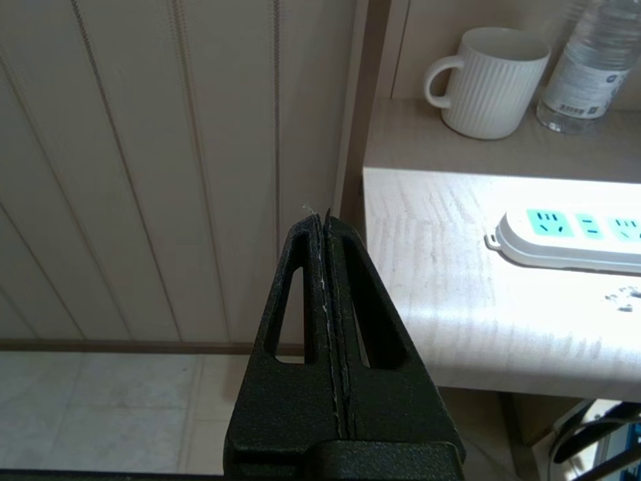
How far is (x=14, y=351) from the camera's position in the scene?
104.5 cm

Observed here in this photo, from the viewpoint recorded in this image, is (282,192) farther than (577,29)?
Yes

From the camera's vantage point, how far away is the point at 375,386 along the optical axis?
0.078 m

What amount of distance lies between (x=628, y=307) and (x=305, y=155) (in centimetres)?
44.6

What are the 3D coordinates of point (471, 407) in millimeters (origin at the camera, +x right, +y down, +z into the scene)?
(359, 400, 1069)

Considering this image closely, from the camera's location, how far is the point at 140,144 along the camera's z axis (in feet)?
2.124

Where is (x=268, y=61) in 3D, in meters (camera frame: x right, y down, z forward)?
(-0.069, -0.233, 0.565)

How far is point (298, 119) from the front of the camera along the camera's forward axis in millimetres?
629

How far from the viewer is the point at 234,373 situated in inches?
41.55

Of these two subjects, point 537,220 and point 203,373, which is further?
point 203,373

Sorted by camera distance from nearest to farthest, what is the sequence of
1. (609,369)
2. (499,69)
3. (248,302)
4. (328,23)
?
(609,369) → (499,69) → (328,23) → (248,302)

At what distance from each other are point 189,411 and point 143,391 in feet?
0.408

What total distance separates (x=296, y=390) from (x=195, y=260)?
31.40 inches

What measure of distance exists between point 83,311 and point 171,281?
0.256 metres

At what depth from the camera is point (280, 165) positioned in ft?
2.243

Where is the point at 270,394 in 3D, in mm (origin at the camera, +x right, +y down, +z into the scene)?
(-9, 27, 74)

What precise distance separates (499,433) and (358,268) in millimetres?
1099

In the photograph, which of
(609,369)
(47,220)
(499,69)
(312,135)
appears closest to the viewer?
(609,369)

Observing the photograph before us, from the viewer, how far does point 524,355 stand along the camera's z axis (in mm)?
351

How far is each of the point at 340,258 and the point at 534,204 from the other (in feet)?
1.319

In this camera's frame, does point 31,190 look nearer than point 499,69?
No

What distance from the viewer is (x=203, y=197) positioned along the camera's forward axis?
726 mm

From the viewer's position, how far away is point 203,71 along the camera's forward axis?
57.3 cm
